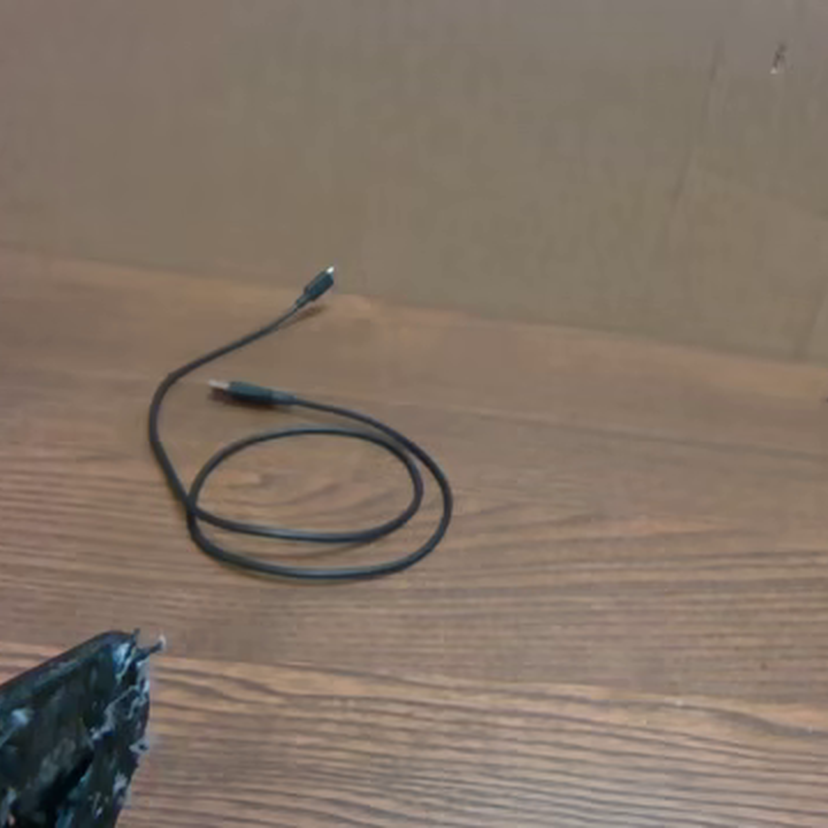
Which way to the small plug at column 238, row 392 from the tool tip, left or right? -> Left.
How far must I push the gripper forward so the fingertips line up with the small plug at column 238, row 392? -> Approximately 0.331 metres.
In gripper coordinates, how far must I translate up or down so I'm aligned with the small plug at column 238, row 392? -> Down: 0.110 metres.
